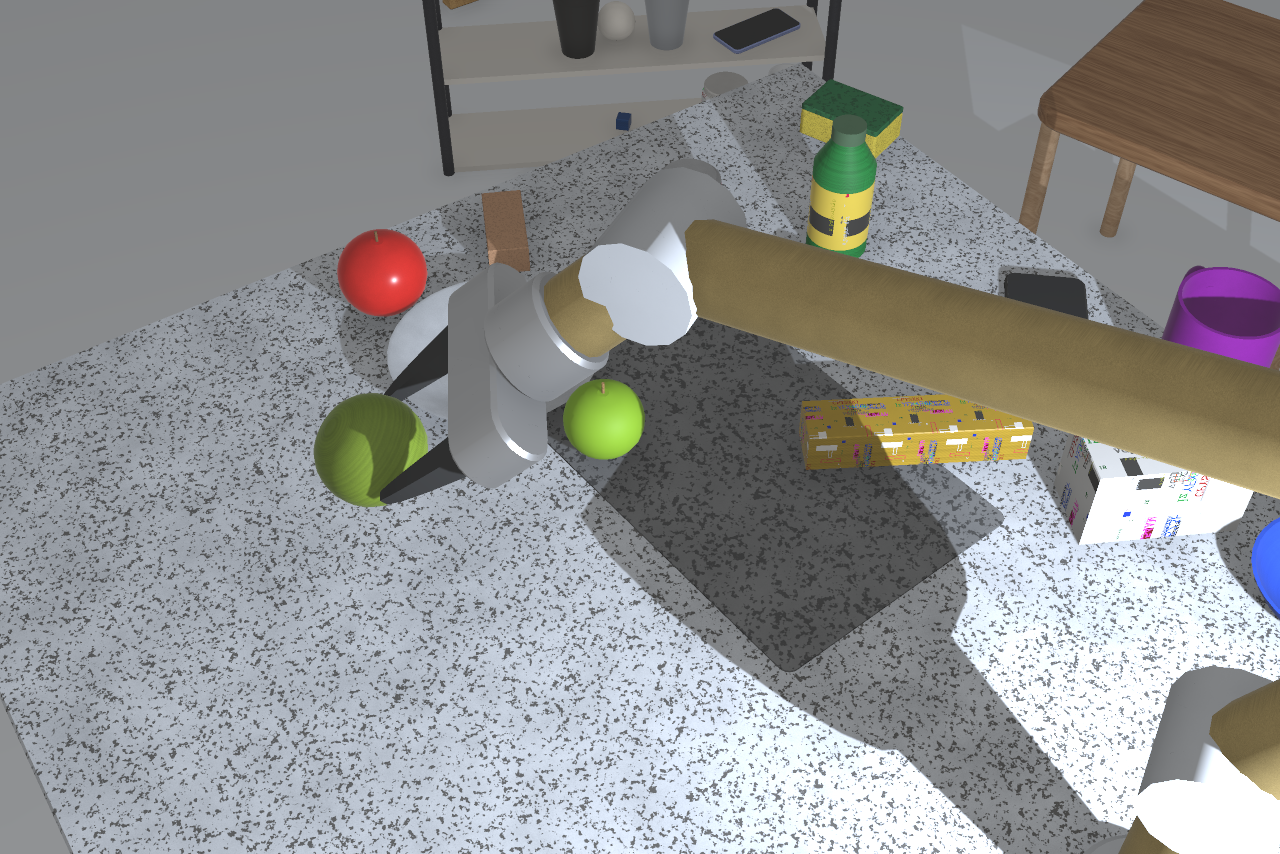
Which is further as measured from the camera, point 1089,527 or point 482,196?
point 482,196

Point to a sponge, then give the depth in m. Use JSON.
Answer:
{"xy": [851, 103], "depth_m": 1.471}

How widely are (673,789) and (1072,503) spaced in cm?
38.8

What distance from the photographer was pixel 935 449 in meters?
1.170

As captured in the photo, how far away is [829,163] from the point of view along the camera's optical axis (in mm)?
1292

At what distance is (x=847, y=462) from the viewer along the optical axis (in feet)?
3.854

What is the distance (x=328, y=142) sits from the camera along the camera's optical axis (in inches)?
107.21

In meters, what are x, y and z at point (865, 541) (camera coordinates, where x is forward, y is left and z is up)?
(1.128, -0.172, -0.087)

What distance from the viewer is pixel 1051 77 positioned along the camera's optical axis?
2.860 metres

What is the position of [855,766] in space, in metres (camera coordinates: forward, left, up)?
(0.997, -0.145, -0.229)

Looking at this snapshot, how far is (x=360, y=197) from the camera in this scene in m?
2.610

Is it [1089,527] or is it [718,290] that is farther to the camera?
[1089,527]

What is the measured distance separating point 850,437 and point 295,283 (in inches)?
20.88

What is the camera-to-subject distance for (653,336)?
83.4cm

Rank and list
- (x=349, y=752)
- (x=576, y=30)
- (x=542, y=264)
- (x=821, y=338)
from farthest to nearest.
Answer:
(x=576, y=30) > (x=542, y=264) > (x=349, y=752) > (x=821, y=338)

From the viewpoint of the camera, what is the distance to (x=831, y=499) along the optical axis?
1.158 meters

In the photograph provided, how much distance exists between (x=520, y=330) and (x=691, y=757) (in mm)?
333
